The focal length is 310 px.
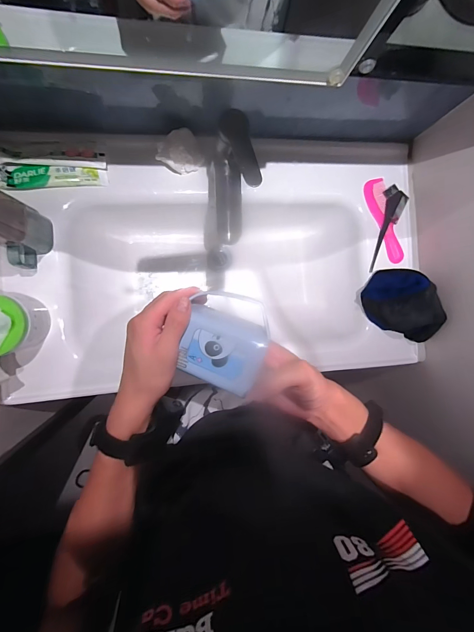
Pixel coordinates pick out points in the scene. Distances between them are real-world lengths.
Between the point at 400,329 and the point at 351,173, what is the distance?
33.4 centimetres

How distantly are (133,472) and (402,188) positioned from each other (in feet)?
2.287

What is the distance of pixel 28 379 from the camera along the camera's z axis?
0.537 m

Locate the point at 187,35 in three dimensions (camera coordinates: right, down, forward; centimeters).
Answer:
(-9.2, -52.2, 54.9)

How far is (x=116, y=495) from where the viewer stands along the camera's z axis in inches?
13.14

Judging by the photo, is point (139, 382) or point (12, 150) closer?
point (139, 382)

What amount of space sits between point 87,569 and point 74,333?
35.8cm

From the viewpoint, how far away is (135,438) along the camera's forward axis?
1.119ft

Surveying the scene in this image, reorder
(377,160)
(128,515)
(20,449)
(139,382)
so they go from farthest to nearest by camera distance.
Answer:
1. (377,160)
2. (20,449)
3. (128,515)
4. (139,382)

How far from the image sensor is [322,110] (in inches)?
22.36

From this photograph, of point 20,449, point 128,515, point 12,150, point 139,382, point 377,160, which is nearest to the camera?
point 139,382

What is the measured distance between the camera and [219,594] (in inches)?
9.26

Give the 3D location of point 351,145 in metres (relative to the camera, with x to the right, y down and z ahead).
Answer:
(0.250, -0.373, 0.644)

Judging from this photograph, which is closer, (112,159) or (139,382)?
(139,382)

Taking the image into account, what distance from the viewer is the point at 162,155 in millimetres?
522

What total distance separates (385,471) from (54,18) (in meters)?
0.877

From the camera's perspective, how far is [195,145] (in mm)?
539

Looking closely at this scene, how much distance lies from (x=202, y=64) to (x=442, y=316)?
2.202 ft

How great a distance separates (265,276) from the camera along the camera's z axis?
735 mm

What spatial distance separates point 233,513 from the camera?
0.399 m

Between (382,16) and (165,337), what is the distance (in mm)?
300

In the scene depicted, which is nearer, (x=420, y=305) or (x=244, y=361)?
(x=244, y=361)

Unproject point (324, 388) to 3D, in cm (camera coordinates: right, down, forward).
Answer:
(9.1, 7.4, 31.7)
